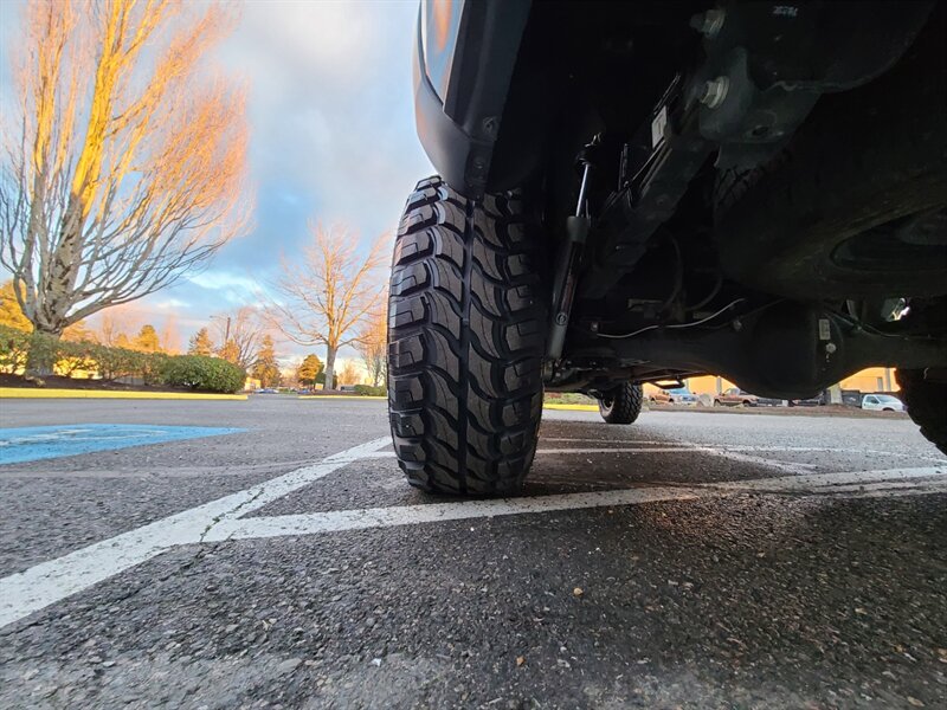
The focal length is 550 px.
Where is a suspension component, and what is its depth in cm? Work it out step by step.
Location: (569, 259)
Edge pixels: (553, 359), (596, 136)
Size in the image = sqrt((596 - 553)^2 + (359 - 136)^2) = 227 px
True size: about 51.7 cm
Distance from the camera = focal length * true size / size in the image = 550 * 51.7 / 227 = 125.3 cm
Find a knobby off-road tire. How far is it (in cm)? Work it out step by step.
Location: (466, 341)
Edge pixels: (462, 197), (466, 492)
Size in the image = sqrt((466 - 462)^2 + (492 - 197)^2) = 295 px
True size: about 70.9 cm
Distance from the camera = focal length * true size / size in the image = 550 * 70.9 / 295 = 132.2 cm
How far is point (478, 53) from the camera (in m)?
0.780
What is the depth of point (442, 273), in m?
1.312
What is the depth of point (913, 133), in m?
0.817
